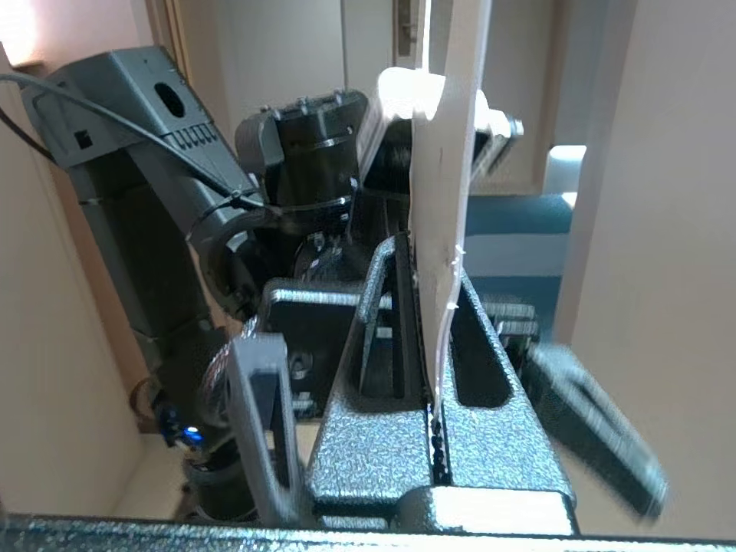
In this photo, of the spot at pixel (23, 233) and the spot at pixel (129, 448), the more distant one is the spot at pixel (129, 448).
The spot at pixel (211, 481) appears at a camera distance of 50.1cm.
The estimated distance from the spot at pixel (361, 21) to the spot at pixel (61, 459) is 241.1cm.
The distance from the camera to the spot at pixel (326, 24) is 250.9cm.
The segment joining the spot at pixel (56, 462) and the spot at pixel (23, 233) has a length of 49.1cm.
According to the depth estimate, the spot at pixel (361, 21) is 259.1cm from the camera.
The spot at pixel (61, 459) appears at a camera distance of 105.3cm.
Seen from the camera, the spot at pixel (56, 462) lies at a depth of 103.7cm.
